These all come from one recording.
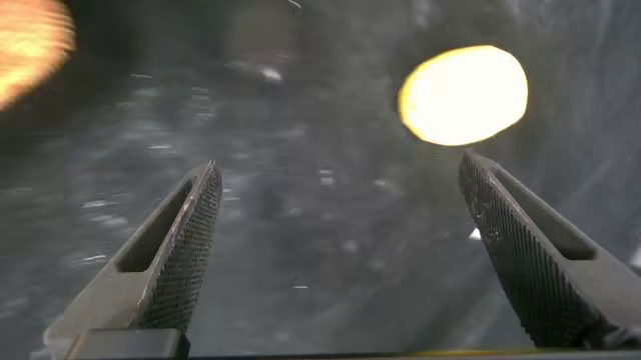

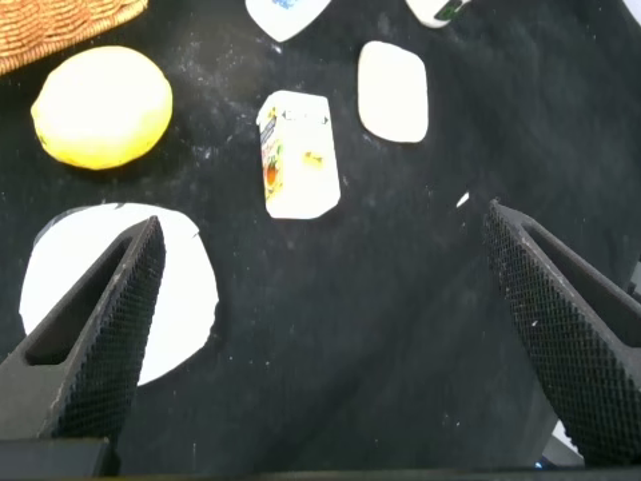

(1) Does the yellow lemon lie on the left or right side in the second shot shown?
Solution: left
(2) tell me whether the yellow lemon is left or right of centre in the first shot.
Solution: right
